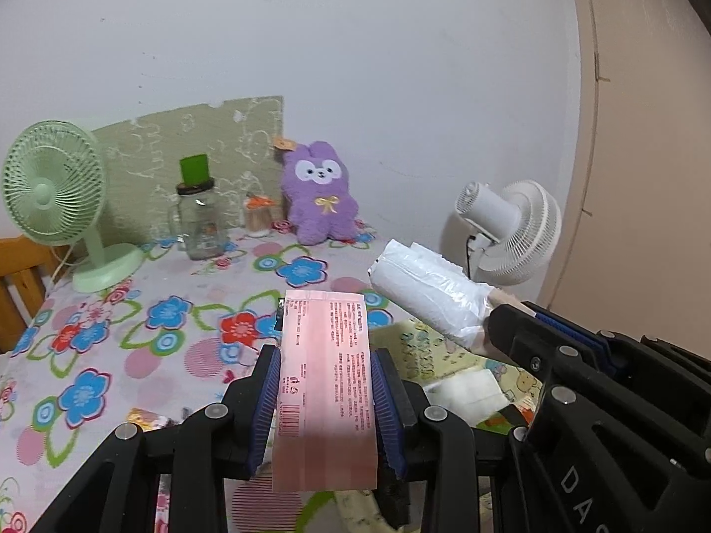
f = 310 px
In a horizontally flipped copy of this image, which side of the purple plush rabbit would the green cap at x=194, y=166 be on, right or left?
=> right
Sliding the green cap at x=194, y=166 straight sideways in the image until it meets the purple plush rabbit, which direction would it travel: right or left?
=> right
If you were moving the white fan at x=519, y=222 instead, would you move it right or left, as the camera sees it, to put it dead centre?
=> left
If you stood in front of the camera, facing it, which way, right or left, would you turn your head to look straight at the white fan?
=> left
